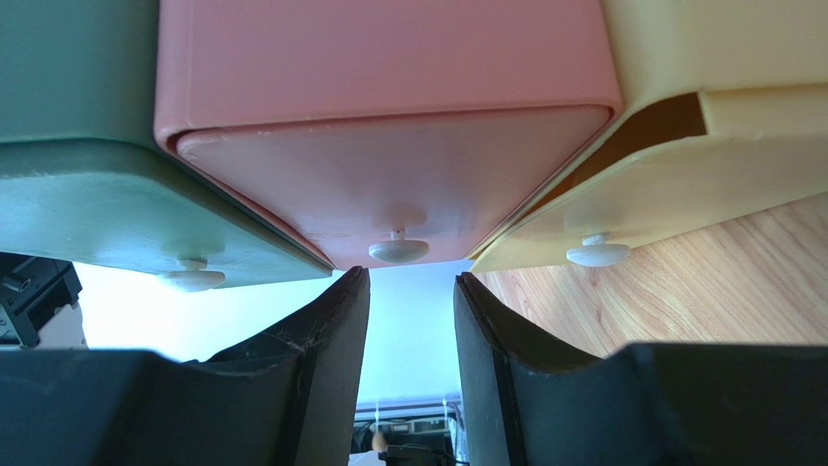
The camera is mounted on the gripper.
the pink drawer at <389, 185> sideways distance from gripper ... left: 3 millimeters
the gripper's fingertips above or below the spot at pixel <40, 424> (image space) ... above
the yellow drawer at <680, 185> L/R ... right
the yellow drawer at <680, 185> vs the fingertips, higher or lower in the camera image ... higher
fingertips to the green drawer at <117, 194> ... 96 millimeters
